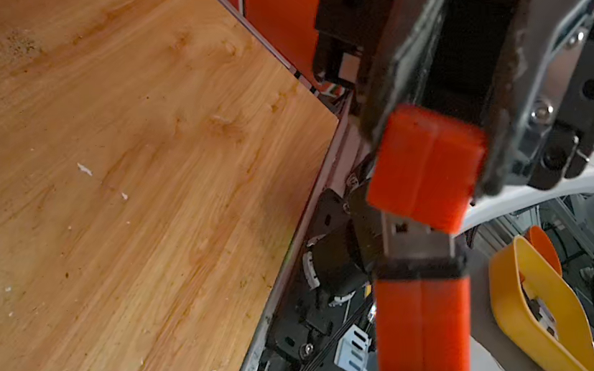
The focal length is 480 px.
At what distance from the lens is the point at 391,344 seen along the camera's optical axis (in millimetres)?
100

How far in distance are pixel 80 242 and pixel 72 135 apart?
0.084m

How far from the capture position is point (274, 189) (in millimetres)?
549

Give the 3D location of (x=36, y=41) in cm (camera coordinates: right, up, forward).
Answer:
(-19.9, 11.2, 45.2)

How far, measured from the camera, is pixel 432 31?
10.0 centimetres

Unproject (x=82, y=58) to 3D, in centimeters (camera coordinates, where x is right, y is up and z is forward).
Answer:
(-17.4, 10.6, 47.3)

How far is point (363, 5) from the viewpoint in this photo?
0.513 ft

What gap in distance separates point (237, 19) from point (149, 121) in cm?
23.7

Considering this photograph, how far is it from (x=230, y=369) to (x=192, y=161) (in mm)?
179

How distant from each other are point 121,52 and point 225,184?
14.9cm

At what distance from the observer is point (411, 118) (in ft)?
0.282

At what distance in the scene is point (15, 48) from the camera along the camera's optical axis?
0.438 metres

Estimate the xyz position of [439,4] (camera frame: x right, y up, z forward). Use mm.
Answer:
(30, 37, 97)

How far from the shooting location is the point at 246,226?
50.2 centimetres

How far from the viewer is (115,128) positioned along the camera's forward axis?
46.2 cm

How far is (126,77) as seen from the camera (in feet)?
1.614
